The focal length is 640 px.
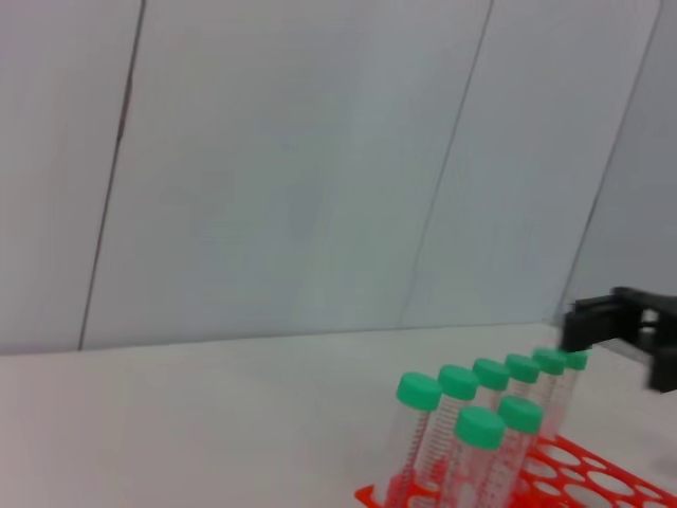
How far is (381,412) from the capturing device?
55.9cm

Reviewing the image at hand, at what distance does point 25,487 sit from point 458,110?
0.56 m

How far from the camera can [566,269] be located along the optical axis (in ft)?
3.33

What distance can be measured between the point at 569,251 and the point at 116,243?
28.44 inches

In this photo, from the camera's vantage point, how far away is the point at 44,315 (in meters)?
0.50

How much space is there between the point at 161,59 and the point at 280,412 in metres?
0.29

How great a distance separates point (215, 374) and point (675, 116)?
757 mm

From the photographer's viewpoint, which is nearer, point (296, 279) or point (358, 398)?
point (358, 398)

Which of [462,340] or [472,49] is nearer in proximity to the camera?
[472,49]

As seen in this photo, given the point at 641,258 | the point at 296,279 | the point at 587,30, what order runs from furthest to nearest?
the point at 641,258 > the point at 587,30 > the point at 296,279

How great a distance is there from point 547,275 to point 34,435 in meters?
0.78

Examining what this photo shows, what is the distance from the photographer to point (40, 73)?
44.3 cm

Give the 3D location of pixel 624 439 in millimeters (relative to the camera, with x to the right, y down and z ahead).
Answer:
(289, 181, 643)

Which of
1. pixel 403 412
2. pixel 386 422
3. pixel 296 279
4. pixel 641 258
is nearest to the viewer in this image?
pixel 403 412

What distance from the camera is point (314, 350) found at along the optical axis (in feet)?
2.17

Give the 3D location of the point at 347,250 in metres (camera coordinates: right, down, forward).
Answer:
(0.017, -0.007, 0.691)

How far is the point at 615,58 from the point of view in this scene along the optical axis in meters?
0.89

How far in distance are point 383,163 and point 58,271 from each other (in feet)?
1.10

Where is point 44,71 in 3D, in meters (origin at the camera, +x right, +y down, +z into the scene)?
(-0.195, -0.127, 0.444)

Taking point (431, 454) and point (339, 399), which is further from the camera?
point (339, 399)

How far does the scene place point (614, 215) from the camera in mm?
982

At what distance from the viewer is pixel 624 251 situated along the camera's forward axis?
0.97 metres

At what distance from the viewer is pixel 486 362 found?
39.0 cm
